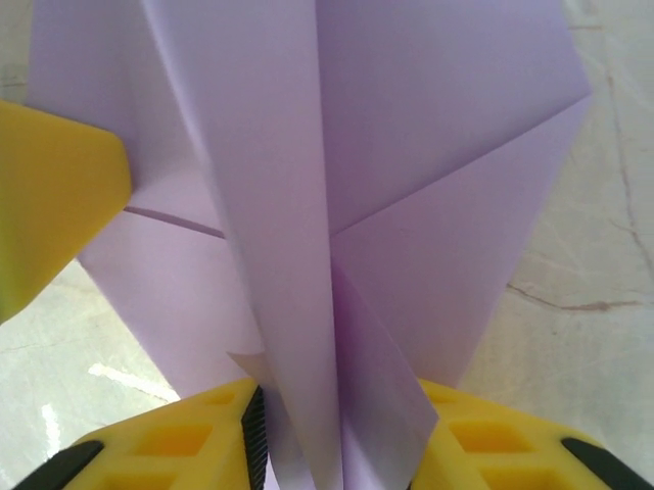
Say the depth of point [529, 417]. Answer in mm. Approximately 69 millimeters
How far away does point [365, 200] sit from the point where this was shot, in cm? Approximately 8.2 centimeters
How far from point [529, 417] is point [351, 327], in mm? Approximately 35 millimeters
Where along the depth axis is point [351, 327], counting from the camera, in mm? Approximately 82 millimeters
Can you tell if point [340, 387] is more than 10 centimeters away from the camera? No
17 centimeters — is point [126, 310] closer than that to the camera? Yes
